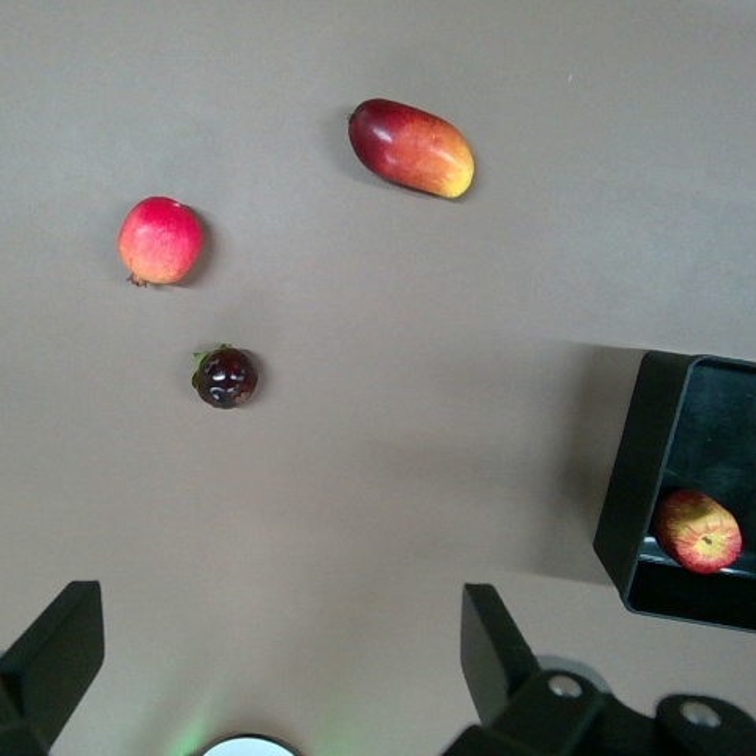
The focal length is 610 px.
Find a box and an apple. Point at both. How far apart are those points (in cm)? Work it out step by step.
Box: at (630, 473), depth ≈ 59.1 cm
Apple: at (700, 531), depth ≈ 57.7 cm
Gap in the image plane ≈ 8.1 cm
Depth gap = 59.1 - 57.7 = 1.4 cm
Straight-line distance = √(gap in the image plane² + depth gap²) = √(8.1² + 1.4²) = 8.2 cm
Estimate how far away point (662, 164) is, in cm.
57.3
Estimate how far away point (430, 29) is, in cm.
56.0
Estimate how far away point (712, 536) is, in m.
0.576
